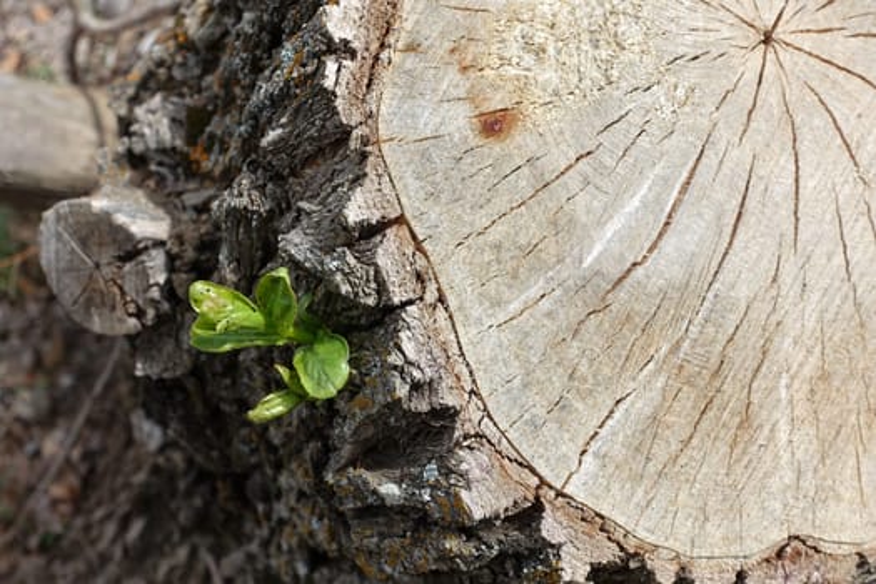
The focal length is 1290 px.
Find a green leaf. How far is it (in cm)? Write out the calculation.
Location: (227, 319)
Edge pixels: (189, 299), (279, 344)
Apparent size = √((279 - 189)² + (344 - 299)²) = 101 px
Actual size ≈ 3.3 cm
Distance from the camera = focal length · actual size / apparent size = 1290 · 3.3 / 101 = 42.1 cm
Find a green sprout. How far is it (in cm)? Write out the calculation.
Location: (272, 331)
Edge pixels: (194, 282), (341, 387)
Apparent size = √((341 - 194)² + (387 - 282)²) = 181 px
Actual size ≈ 5.9 cm
Distance from the camera = focal length · actual size / apparent size = 1290 · 5.9 / 181 = 42.0 cm
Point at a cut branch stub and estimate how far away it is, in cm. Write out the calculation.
Location: (107, 259)
Edge pixels: (92, 196), (124, 334)
Apparent size = √((124 - 92)² + (334 - 196)²) = 142 px
Actual size ≈ 5.4 cm
Distance from the camera = focal length · actual size / apparent size = 1290 · 5.4 / 142 = 49.1 cm
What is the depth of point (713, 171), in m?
0.409
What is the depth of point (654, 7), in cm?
40.9
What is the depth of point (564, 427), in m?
0.410
